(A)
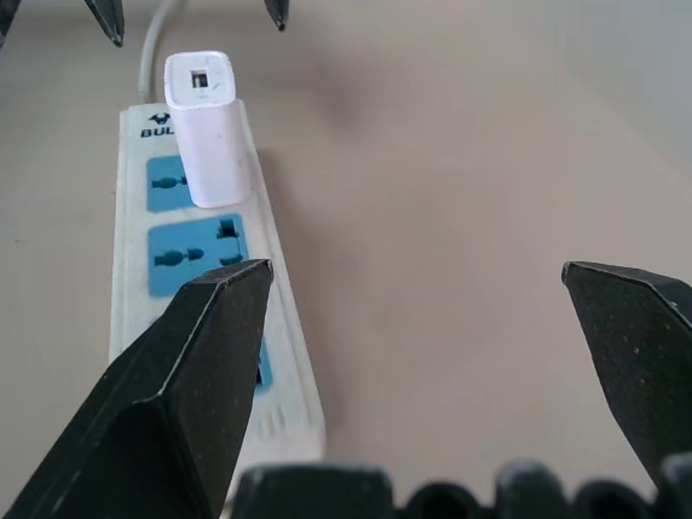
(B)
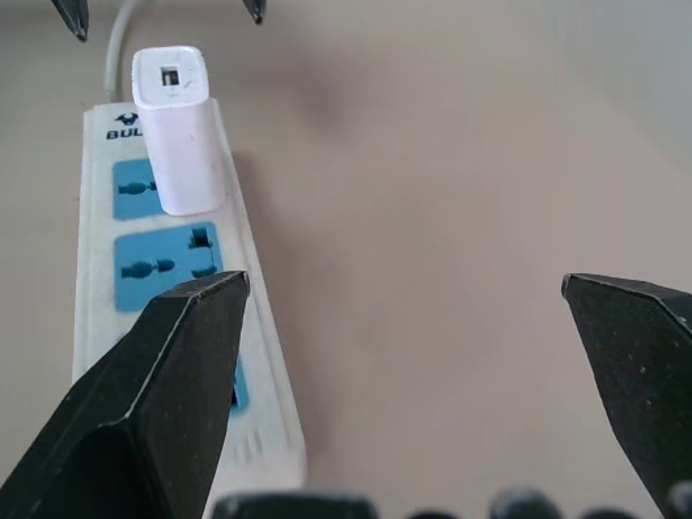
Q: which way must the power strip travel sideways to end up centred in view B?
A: right
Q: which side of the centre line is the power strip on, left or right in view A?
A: left
